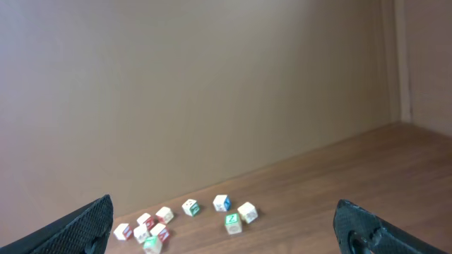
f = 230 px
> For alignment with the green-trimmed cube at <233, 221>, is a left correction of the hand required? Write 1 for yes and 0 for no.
0
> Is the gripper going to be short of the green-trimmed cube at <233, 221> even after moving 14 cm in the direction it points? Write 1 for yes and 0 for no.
1
